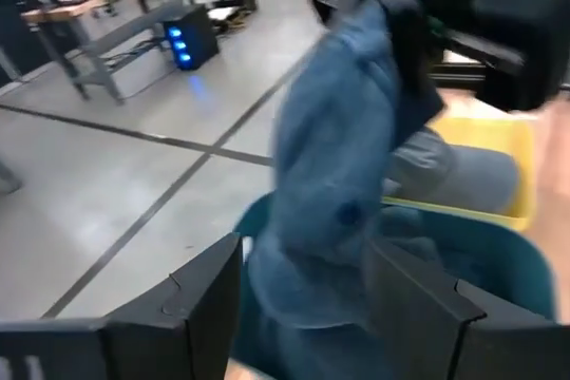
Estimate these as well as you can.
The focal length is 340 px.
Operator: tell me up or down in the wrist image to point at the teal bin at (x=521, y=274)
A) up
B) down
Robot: B)
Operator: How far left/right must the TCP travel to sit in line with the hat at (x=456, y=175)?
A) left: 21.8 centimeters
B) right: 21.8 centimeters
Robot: B)
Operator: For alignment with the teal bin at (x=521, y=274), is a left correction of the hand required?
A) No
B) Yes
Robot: A)
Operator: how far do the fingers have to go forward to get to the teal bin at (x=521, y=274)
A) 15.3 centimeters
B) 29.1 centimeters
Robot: A)
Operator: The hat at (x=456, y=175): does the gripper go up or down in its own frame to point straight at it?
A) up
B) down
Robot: B)
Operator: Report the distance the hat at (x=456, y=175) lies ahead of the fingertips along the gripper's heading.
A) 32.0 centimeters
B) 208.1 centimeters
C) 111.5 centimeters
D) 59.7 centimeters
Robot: A)
